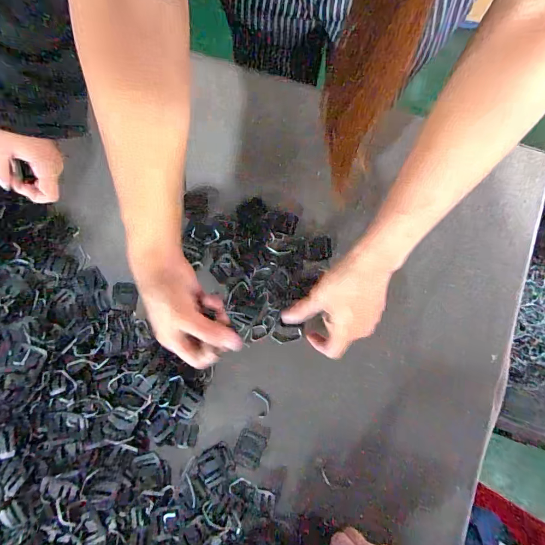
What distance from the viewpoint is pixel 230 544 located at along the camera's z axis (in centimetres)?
37.0

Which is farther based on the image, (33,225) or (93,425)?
(33,225)

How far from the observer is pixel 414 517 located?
37.7 cm

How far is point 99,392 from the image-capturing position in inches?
15.42

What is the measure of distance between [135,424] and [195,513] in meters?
0.115

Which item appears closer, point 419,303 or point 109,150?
point 109,150

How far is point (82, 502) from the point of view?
0.372 metres

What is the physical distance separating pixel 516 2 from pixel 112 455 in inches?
20.72

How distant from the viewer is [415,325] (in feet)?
1.402

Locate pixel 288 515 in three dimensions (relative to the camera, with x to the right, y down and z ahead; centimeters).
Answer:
(1.7, 26.3, 38.0)

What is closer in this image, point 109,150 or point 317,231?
point 109,150

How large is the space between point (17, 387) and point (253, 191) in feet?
1.147

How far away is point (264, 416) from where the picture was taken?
0.407 m

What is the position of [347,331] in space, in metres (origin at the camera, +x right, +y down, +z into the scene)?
(0.076, 0.060, 0.355)

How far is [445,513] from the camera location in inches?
14.98

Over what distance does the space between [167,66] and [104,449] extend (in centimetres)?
38.8

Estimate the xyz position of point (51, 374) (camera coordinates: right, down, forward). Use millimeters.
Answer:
(-244, 113, 388)

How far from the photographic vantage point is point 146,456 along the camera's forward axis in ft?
1.287

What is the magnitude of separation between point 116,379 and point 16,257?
20.0 centimetres

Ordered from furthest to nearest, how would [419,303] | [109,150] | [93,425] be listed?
[419,303] > [93,425] > [109,150]

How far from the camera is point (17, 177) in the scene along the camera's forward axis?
1.281ft

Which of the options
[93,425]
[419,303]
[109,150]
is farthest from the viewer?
[419,303]

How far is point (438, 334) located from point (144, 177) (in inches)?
14.55
